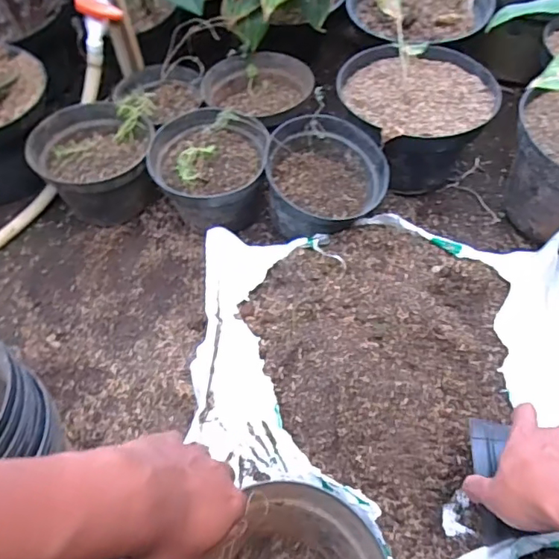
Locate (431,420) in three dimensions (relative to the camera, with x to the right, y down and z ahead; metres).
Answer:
(0.177, 0.164, 0.614)

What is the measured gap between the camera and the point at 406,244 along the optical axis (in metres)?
0.731

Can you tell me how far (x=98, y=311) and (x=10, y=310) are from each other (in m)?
0.117

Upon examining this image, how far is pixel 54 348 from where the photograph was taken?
0.682 metres

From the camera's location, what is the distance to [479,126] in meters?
0.747

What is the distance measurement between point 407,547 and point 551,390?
0.236 m

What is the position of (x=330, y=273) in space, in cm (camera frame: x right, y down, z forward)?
(6.7, -0.8, 69.3)

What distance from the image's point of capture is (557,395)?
0.588m

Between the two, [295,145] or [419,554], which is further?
[295,145]

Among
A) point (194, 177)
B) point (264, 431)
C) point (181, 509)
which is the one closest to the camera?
point (181, 509)

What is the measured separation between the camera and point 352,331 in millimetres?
627

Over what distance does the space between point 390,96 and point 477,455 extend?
53.4 centimetres

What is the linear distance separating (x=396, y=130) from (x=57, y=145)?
0.495m

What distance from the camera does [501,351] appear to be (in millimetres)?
642

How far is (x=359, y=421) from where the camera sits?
0.556m

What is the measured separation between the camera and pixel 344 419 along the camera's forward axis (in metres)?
0.546

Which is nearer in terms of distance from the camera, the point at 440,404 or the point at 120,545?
the point at 120,545

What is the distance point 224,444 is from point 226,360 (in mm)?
94

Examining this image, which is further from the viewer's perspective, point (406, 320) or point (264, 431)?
point (406, 320)

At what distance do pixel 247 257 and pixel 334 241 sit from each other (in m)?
0.123

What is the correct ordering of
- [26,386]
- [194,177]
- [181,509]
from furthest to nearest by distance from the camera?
1. [194,177]
2. [26,386]
3. [181,509]

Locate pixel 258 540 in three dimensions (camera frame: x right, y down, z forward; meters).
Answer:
(-0.022, 0.269, 0.543)

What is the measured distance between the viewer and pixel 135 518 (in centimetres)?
26.7
